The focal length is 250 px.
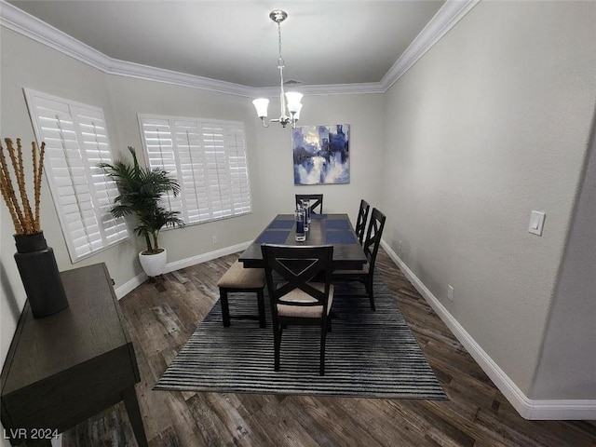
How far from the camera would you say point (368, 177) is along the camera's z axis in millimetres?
4359

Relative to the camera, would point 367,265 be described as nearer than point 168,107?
Yes

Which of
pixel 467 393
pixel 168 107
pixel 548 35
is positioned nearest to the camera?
pixel 548 35

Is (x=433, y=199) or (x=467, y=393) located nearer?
(x=467, y=393)

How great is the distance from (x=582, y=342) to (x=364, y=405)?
4.15ft

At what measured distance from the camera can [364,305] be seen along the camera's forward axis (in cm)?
260

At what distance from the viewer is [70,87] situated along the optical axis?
7.91 feet

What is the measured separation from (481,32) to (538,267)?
1.62 meters

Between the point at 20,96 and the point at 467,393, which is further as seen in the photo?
the point at 20,96

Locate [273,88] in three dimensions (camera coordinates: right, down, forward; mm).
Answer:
(-406, -2213, 4035)

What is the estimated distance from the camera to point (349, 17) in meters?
2.10

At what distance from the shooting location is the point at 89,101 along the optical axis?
263cm

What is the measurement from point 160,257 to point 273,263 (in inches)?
88.4

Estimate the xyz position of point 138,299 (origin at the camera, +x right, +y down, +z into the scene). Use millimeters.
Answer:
(-1889, 898, 2902)

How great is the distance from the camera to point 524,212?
1431mm

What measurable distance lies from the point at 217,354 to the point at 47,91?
275 centimetres

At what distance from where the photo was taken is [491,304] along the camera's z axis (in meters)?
1.72

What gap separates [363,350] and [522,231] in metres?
1.38

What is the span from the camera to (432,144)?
2488 mm

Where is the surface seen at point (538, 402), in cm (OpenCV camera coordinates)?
(140, 104, 142)

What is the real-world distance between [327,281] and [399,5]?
7.32ft

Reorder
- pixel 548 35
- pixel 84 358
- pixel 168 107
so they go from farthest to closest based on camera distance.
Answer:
pixel 168 107
pixel 548 35
pixel 84 358

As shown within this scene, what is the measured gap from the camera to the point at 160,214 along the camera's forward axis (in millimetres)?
3074
